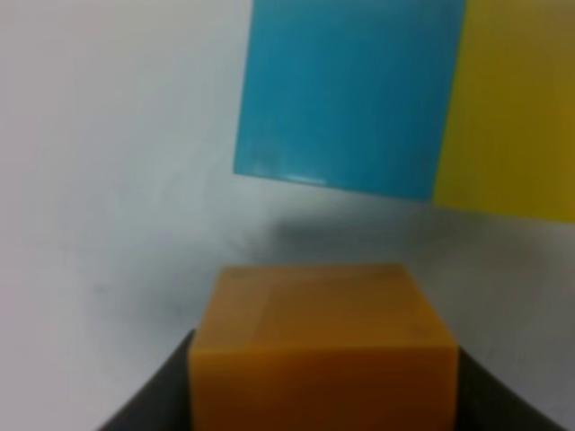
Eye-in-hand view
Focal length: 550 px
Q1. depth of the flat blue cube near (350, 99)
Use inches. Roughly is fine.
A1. 4 in

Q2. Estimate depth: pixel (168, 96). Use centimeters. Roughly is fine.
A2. 15 cm

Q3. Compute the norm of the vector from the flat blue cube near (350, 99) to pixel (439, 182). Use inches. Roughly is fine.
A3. 1 in

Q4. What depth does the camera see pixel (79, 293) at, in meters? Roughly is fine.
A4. 0.17 m

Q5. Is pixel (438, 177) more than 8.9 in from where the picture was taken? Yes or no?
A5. no

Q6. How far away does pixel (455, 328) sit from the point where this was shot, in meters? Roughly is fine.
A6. 0.15 m

